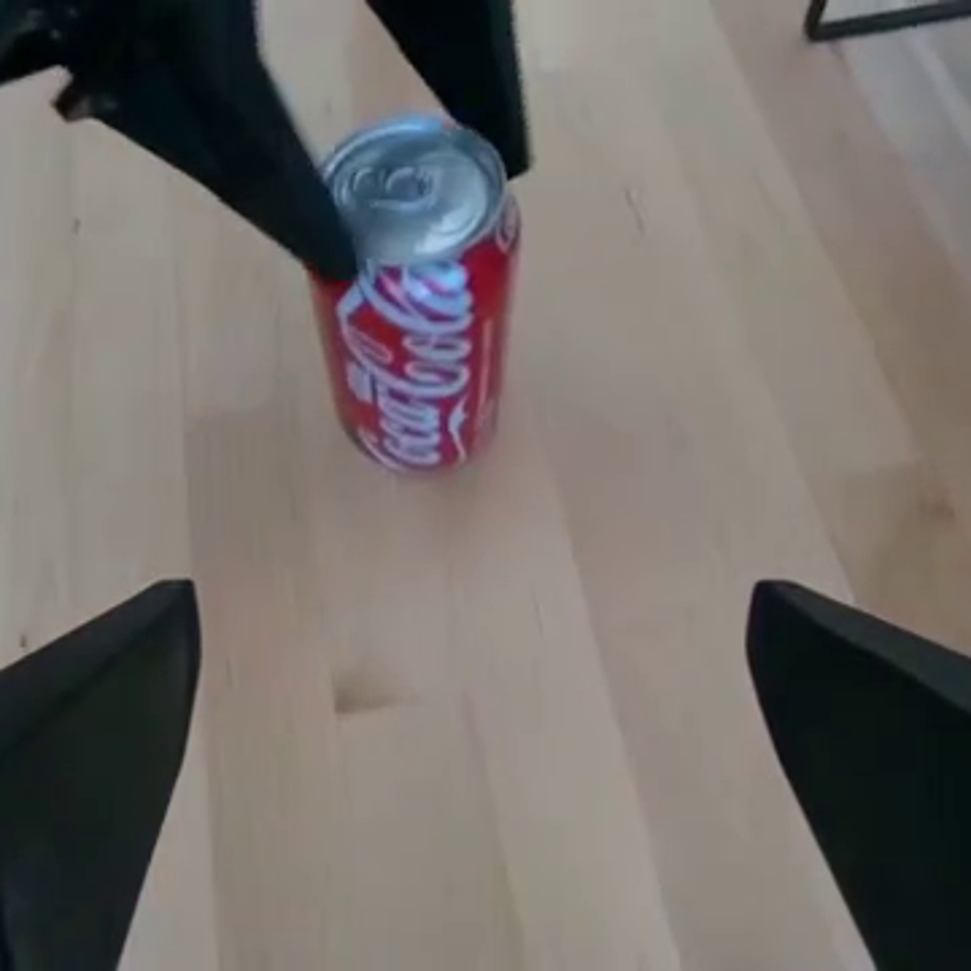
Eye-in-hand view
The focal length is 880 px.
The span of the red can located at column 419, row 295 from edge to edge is 5 cm.
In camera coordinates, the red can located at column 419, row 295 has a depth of 24 cm.
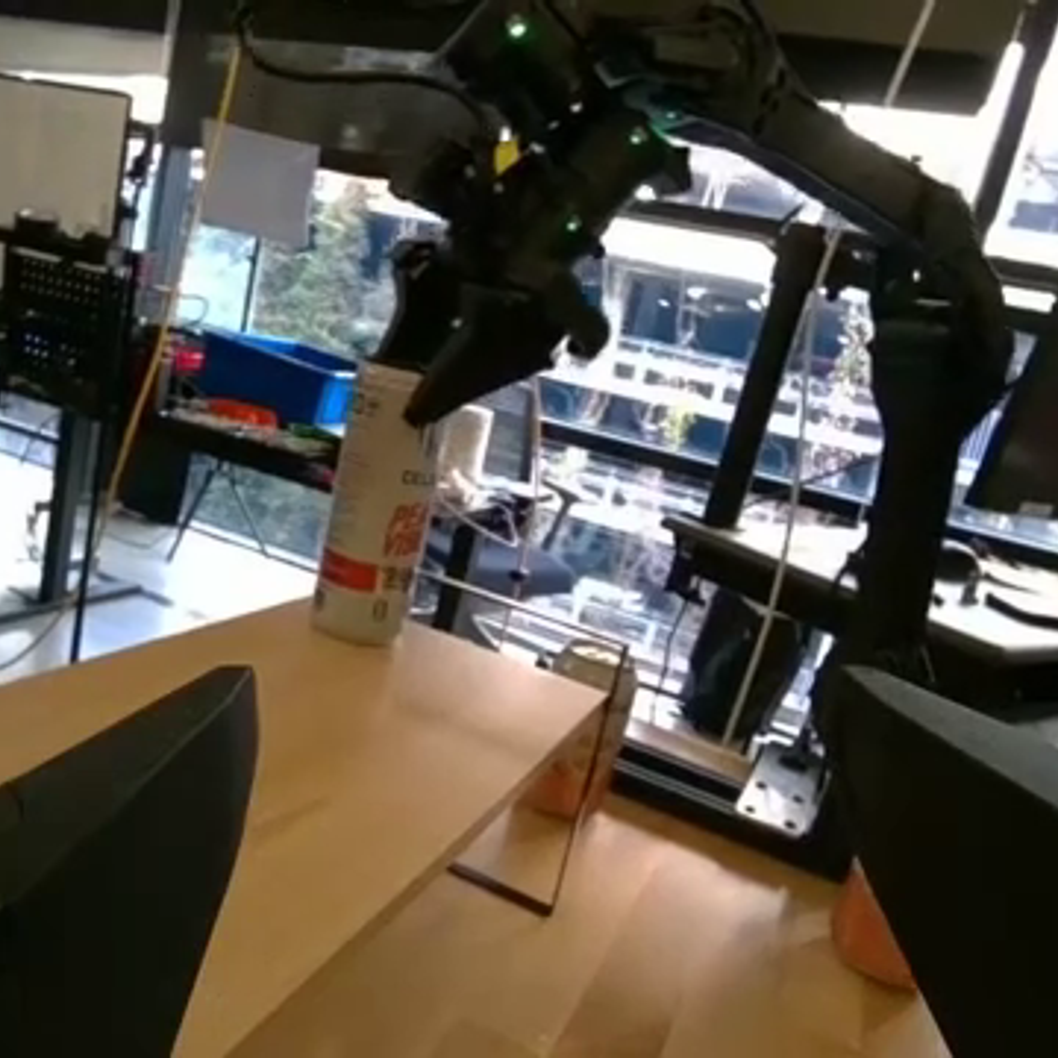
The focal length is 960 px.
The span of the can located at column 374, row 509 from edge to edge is 5 cm.
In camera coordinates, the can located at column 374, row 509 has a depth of 51 cm.
